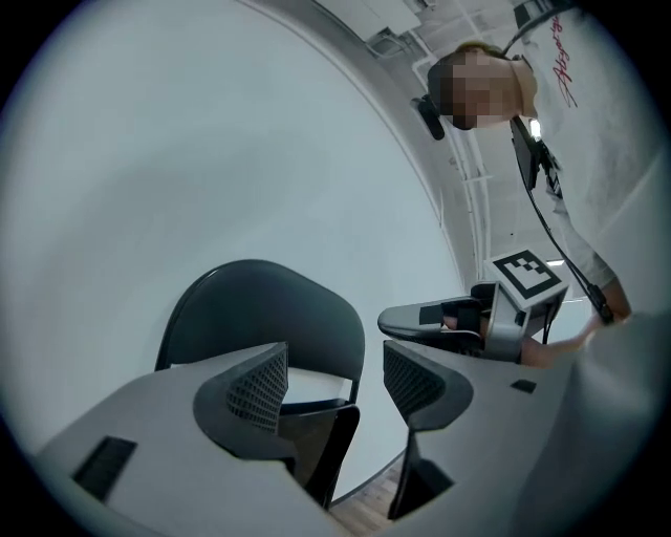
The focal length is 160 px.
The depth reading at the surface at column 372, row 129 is 63.9 cm.
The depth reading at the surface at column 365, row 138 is 57.0 cm.
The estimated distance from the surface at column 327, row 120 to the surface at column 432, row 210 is 117.0 cm.
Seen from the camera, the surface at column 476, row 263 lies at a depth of 238.3 cm.
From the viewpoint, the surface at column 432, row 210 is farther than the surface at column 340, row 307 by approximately 83.5 cm.
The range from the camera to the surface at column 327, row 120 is 41.6 cm.
